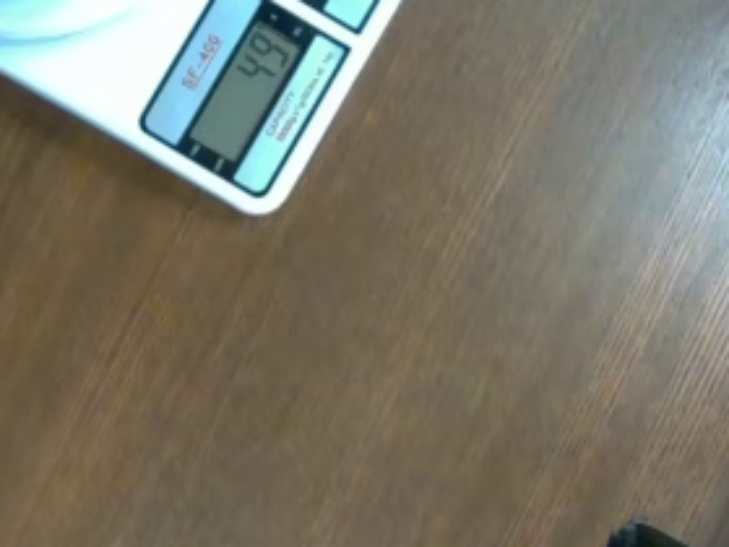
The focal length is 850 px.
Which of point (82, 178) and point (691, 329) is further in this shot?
point (691, 329)

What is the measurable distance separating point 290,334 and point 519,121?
123mm

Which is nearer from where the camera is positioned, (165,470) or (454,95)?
(165,470)

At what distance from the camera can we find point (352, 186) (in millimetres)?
339

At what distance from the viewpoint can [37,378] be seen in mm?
319

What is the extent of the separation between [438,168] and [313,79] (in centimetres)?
6.1

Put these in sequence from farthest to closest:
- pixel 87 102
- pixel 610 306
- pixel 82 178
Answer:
pixel 610 306
pixel 82 178
pixel 87 102

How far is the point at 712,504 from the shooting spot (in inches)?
13.66

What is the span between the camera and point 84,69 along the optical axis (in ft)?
1.000

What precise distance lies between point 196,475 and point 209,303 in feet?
0.220

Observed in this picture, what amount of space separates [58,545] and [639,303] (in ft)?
0.801

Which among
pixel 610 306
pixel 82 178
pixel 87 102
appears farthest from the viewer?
pixel 610 306

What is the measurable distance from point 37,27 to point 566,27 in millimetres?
206

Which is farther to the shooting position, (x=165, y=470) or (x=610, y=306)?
(x=610, y=306)

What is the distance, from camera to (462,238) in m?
0.342

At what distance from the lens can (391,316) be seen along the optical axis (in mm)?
337

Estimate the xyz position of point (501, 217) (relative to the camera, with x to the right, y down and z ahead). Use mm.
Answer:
(52, -22, 345)

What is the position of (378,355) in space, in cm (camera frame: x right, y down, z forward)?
(0.4, 3.2, 33.5)

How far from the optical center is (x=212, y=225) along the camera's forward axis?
33.1cm

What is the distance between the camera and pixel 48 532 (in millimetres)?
316

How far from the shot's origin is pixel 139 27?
308 mm

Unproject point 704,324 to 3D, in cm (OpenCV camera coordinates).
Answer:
(12.8, 1.9, 35.1)

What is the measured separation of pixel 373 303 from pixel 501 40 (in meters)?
0.117
